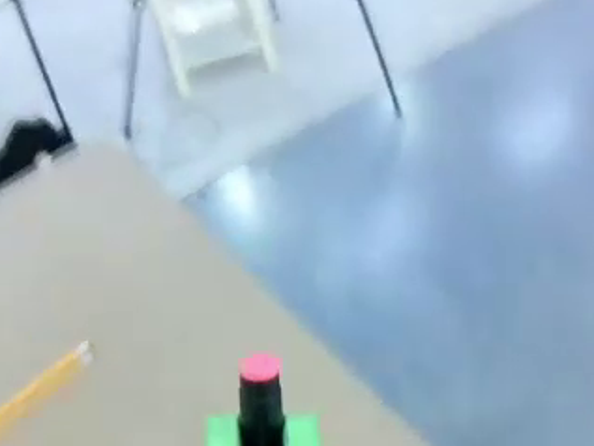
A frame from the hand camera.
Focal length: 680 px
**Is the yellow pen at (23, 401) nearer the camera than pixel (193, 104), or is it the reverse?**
the yellow pen at (23, 401)

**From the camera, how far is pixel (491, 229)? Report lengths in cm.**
202.9cm

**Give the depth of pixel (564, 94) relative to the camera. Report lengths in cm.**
248.0cm

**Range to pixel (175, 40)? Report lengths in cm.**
273.7cm

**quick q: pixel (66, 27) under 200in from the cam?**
yes

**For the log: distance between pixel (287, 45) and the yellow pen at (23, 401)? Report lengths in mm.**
2591mm

